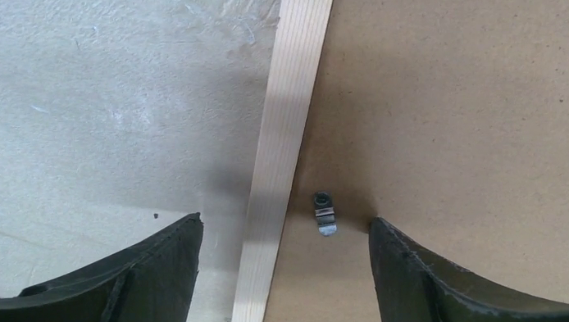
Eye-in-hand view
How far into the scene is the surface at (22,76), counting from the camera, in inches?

~5.1 in

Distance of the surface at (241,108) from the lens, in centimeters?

~13.5 cm

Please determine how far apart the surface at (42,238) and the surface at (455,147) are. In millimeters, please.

~187 mm

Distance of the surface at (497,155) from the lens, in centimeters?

~14.3 cm

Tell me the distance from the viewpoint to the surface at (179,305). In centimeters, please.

~12.1 cm

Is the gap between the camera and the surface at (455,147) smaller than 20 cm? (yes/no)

yes

